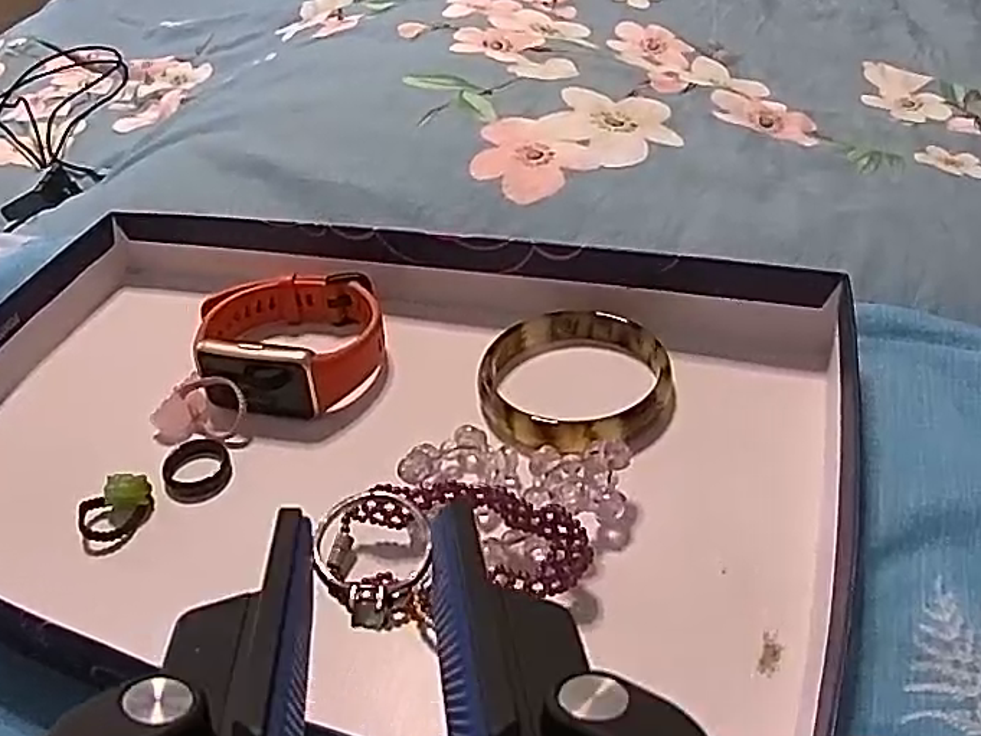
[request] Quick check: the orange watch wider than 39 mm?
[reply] yep
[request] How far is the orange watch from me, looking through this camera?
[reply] 281 mm
